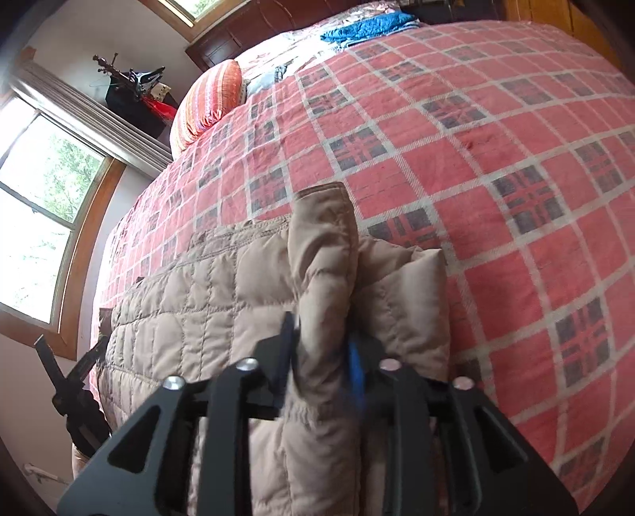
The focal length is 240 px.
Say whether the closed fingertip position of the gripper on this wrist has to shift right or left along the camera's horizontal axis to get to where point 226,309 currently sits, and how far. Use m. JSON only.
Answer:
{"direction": "left", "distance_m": 0.064}

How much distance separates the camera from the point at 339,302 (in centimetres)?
9.9

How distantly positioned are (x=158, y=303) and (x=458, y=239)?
0.261m

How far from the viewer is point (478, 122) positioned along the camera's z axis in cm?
14.5

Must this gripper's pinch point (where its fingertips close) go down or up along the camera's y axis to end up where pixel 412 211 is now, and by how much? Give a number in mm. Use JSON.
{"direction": "up", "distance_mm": 69}

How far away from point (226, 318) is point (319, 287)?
0.288 ft

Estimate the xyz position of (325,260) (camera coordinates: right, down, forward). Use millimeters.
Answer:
(3, 0, 105)

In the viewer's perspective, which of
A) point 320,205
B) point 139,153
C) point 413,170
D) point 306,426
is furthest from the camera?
point 139,153

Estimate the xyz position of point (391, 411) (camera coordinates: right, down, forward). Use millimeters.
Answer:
(22, 46, 61)

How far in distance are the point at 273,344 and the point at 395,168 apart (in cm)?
15.1

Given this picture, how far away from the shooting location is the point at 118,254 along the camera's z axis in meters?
0.528

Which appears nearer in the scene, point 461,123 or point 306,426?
point 306,426

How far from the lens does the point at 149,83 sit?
1.226m

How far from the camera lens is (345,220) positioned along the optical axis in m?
0.116

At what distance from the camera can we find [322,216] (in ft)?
0.381

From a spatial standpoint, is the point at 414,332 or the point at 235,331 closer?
the point at 414,332

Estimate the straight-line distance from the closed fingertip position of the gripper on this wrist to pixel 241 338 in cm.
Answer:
5.4

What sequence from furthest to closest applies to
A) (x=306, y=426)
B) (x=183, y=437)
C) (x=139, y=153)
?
(x=139, y=153) > (x=306, y=426) > (x=183, y=437)

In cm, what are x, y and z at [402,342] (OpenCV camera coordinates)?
(3.6, 3.6, 9.7)

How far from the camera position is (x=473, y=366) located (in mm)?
105

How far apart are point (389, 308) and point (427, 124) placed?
0.162 metres

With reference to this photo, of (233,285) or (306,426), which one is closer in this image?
(306,426)

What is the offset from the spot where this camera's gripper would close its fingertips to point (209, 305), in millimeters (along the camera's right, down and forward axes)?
(-81, -3, 35)

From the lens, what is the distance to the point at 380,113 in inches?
7.87

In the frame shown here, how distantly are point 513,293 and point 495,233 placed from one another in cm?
3.8

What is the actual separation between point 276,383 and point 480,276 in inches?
4.78

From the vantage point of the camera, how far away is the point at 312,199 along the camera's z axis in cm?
12.0
